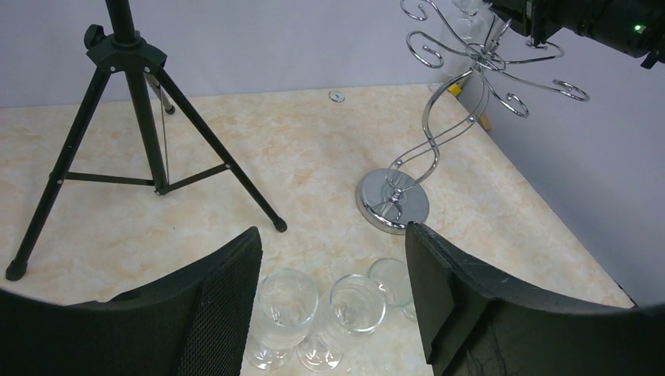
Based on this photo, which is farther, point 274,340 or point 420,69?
point 420,69

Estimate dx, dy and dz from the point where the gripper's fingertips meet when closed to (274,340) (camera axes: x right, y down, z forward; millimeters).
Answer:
(-61, 125, 171)

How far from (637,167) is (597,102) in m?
0.157

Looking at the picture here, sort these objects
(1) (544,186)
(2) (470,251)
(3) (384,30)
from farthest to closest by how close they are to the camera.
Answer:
(1) (544,186) → (3) (384,30) → (2) (470,251)

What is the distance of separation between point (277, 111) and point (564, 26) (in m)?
0.526

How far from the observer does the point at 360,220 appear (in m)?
0.620

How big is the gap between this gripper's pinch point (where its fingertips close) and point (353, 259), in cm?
43.1

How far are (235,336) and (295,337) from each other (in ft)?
0.756

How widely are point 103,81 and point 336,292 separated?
31.9cm

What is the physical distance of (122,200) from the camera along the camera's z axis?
0.524 m

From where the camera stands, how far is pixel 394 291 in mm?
526

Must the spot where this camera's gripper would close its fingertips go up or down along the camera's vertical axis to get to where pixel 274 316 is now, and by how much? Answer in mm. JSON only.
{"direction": "down", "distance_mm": 100}

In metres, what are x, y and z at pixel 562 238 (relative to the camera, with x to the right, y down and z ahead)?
(0.488, 0.110, 0.730)

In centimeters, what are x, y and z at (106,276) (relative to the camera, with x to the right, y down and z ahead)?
(-31.4, 12.0, 45.3)

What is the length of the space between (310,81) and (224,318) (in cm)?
76.5

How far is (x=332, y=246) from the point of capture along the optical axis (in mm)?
573

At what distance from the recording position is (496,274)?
89 millimetres

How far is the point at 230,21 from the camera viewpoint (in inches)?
24.41

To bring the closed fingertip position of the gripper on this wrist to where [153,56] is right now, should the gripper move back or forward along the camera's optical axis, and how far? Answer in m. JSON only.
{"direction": "forward", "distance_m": 0.198}

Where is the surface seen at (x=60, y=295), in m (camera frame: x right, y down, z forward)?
(-0.353, 0.137, 0.426)

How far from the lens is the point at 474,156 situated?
0.826 m

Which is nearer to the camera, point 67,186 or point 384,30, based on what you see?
point 67,186

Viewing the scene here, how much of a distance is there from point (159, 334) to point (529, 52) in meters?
0.991

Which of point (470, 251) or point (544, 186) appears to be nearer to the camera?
point (470, 251)

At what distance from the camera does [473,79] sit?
0.987 meters

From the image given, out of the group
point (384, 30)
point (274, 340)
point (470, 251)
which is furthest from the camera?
point (384, 30)

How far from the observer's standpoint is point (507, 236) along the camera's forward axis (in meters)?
0.692
